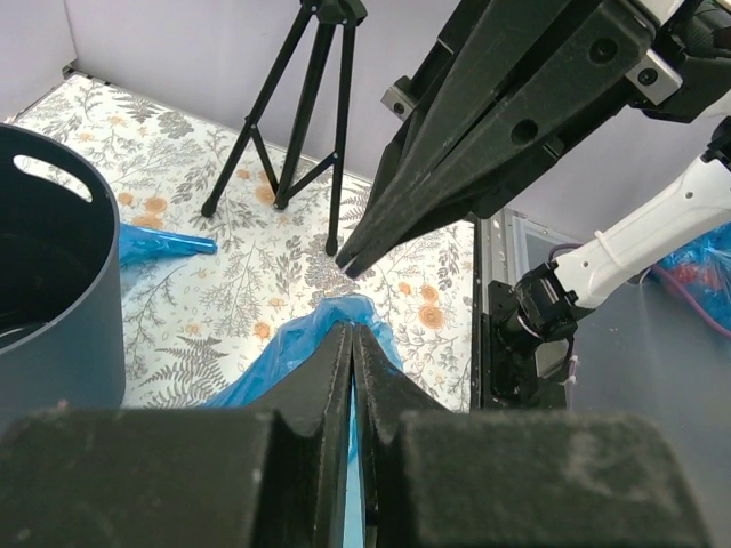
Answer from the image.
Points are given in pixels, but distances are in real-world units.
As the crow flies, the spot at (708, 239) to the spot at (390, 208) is 79 cm.
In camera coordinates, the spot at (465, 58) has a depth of 15 cm.
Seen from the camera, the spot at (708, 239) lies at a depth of 72 cm.
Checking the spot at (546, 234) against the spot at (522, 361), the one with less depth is the spot at (522, 361).
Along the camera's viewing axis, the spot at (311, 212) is 69 cm out.
